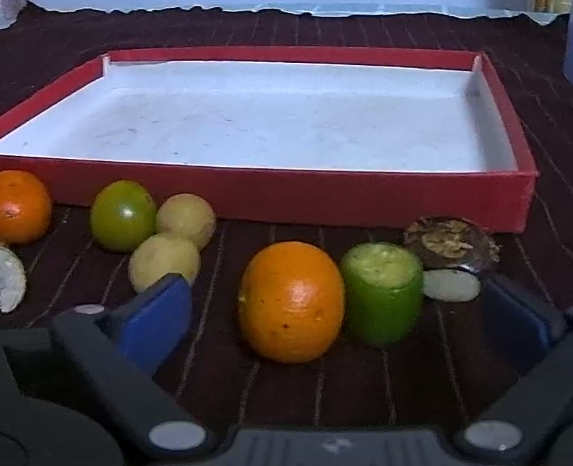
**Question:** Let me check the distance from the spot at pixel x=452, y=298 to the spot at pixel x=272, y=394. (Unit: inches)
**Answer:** 3.1

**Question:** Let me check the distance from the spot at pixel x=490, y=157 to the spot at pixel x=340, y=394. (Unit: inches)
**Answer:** 7.3

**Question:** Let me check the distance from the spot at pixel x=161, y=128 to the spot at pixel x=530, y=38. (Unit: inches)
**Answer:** 16.0

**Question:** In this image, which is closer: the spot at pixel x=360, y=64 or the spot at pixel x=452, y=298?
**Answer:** spot at pixel x=452, y=298

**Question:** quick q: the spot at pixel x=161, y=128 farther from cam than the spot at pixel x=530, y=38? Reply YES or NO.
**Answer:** NO.

